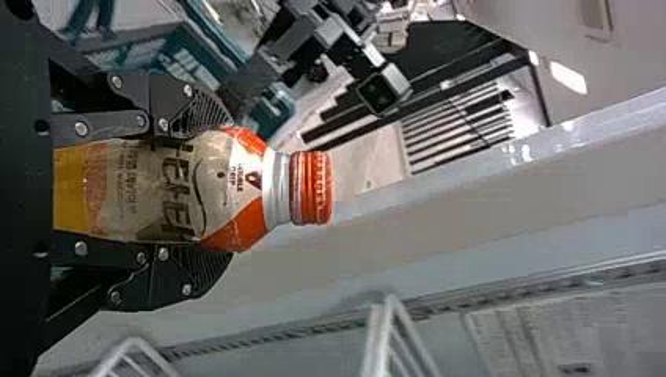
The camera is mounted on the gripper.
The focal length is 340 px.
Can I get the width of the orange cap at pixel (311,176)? Something like 0.017 m.
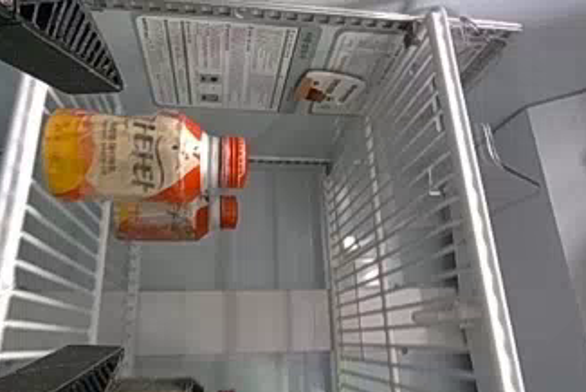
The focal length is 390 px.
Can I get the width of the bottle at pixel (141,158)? Something like 0.054 m.
